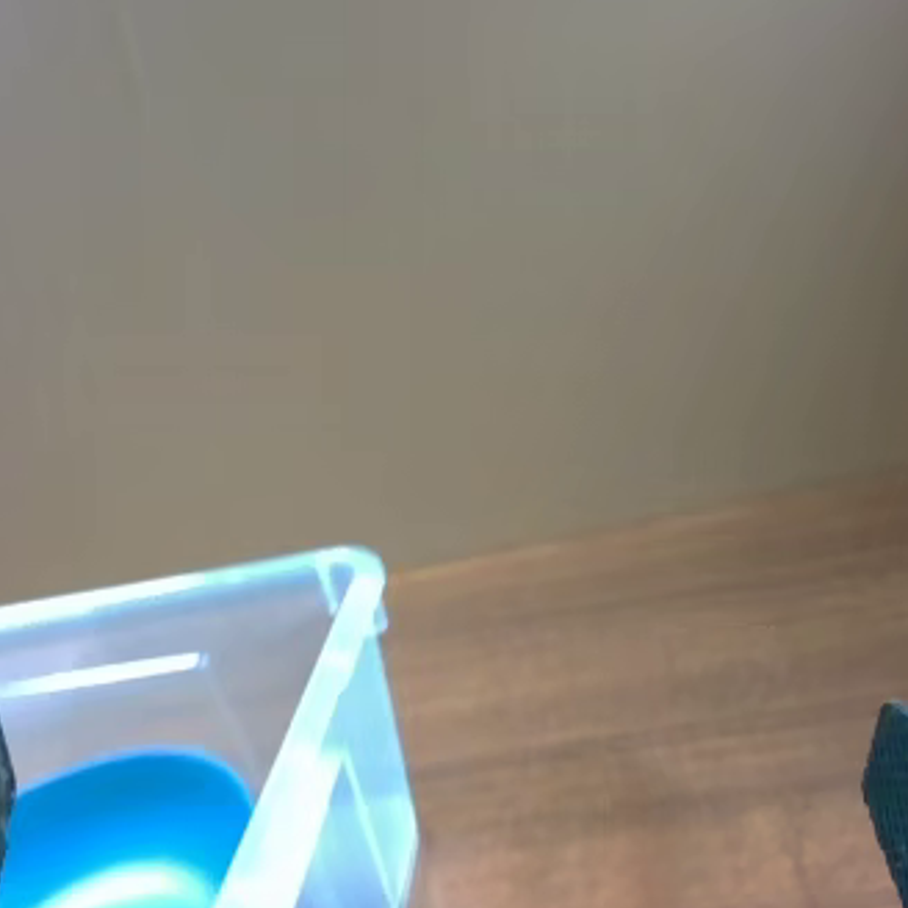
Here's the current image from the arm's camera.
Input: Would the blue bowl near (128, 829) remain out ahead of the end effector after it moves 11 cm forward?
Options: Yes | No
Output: Yes
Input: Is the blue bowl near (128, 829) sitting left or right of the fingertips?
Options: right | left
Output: left
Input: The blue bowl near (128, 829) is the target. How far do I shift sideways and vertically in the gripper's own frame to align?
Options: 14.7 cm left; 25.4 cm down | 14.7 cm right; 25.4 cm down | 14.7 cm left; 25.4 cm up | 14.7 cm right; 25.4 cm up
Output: 14.7 cm left; 25.4 cm down
